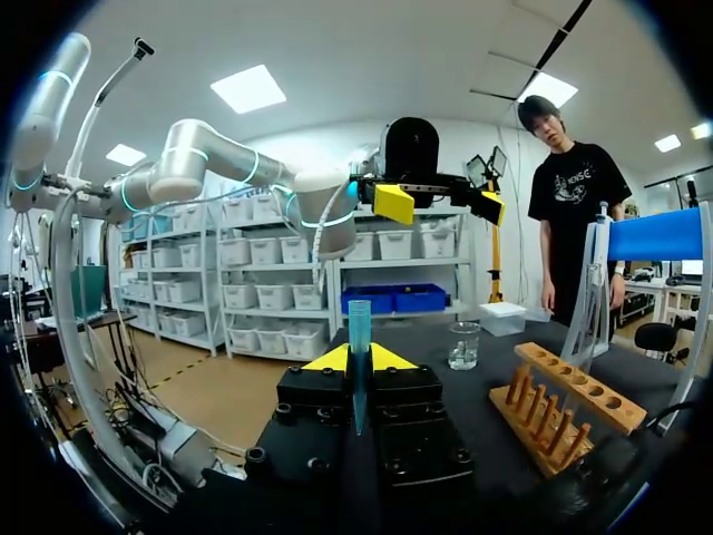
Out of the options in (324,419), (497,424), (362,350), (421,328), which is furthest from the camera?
(421,328)

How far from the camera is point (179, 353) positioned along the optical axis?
6.172 feet

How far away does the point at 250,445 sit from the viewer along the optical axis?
875mm

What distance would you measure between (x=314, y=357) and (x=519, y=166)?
3120 mm

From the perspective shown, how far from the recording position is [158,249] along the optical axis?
6.931 feet

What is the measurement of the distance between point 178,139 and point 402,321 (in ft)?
7.019

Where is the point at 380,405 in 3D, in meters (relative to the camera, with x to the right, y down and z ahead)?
(0.007, 0.053, 0.075)

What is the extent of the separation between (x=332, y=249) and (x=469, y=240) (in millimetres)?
1720

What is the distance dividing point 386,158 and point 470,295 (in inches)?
75.56

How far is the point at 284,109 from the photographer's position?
212.5 cm

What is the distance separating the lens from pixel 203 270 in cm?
199.8

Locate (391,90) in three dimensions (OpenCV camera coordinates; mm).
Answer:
(304, -1705, 1906)

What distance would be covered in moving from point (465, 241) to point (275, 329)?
202.3cm

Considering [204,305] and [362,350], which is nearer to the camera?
[362,350]

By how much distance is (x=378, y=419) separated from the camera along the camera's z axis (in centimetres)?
6.7

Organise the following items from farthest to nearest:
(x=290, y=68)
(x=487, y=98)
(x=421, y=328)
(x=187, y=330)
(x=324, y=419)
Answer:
(x=187, y=330), (x=487, y=98), (x=290, y=68), (x=421, y=328), (x=324, y=419)

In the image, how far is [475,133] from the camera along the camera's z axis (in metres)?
2.308

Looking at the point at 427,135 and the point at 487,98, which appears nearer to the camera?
the point at 427,135

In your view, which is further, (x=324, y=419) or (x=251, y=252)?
(x=251, y=252)

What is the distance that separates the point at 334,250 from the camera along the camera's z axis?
438mm

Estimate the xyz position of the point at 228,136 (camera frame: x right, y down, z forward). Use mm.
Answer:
(-1754, -1642, 2442)

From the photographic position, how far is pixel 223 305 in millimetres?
2009

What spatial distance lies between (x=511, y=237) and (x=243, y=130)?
11.460ft
